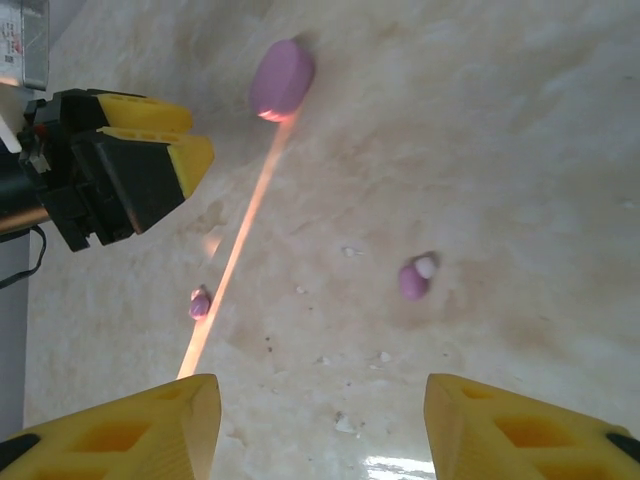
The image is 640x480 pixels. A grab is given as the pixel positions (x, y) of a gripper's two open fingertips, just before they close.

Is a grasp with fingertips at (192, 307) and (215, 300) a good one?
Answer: Yes

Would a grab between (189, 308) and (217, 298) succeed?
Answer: Yes

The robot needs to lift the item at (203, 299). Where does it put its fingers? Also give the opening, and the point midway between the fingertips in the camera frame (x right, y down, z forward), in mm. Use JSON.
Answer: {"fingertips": [[199, 271], [206, 337]], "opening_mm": 62, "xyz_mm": [-108, 55, 362]}

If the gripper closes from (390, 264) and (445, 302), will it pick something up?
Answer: Yes

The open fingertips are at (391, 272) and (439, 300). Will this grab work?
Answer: Yes

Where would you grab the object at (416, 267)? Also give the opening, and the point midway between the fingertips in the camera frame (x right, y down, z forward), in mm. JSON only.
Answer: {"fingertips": [[391, 265], [447, 290]], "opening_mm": 38, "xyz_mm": [59, 20, 236]}

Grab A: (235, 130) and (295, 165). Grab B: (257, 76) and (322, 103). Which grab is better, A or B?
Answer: B

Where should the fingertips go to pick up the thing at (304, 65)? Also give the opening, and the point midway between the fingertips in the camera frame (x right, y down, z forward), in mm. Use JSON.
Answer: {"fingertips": [[266, 126], [311, 44]], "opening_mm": 73, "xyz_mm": [-26, -126, 314]}

